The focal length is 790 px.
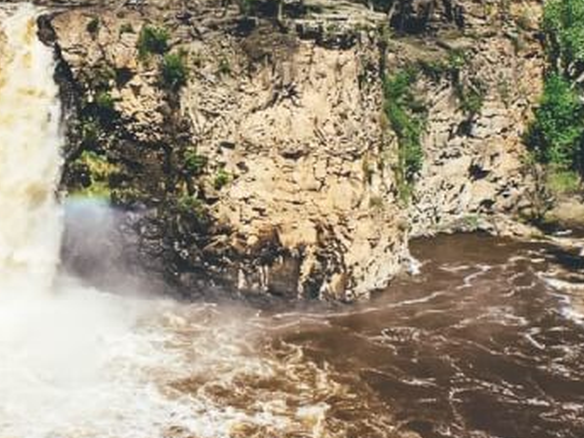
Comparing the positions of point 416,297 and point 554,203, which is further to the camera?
point 554,203

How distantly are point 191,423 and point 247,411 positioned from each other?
187 centimetres

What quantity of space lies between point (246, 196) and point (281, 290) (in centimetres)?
402

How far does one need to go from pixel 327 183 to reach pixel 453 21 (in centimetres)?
1812

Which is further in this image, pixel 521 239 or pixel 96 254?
pixel 521 239

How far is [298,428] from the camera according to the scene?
79.3 ft

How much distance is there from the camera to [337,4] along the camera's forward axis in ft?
144

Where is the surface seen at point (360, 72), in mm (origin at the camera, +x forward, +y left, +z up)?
(32805, -2746, 6034)

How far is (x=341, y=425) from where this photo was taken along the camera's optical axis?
24.6 m

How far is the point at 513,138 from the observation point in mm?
45726

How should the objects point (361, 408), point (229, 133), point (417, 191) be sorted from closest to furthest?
point (361, 408)
point (229, 133)
point (417, 191)

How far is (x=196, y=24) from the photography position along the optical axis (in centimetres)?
3237

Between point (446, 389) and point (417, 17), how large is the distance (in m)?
26.0

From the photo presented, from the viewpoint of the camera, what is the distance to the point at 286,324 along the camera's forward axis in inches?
1221

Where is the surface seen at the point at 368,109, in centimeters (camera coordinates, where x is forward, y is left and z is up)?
(3336, -311, 455)

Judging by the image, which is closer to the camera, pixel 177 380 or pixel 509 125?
pixel 177 380

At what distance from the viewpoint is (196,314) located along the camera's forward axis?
31497mm

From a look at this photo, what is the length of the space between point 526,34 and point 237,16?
18.5m

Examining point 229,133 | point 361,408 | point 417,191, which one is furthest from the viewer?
point 417,191

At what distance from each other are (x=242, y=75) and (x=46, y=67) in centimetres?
805

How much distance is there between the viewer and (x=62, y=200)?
31.9 m

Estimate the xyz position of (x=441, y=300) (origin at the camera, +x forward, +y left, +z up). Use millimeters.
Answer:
(34237, -5931, -3213)

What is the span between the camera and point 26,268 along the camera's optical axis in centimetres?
3134
